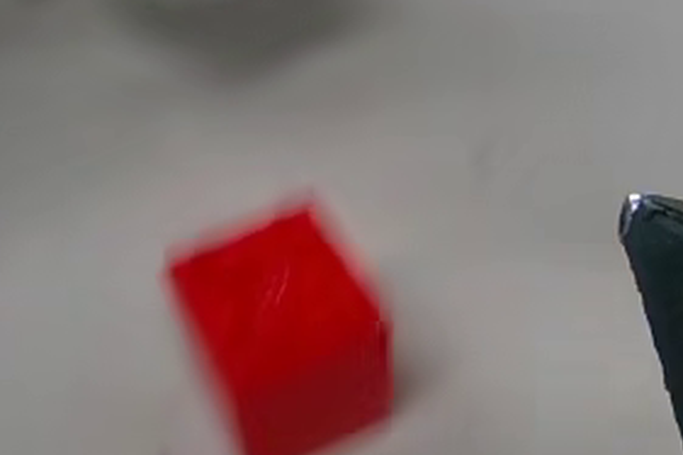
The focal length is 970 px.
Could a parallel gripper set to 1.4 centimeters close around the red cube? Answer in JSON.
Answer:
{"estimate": false}
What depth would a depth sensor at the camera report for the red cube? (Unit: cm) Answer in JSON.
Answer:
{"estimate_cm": 15.8}
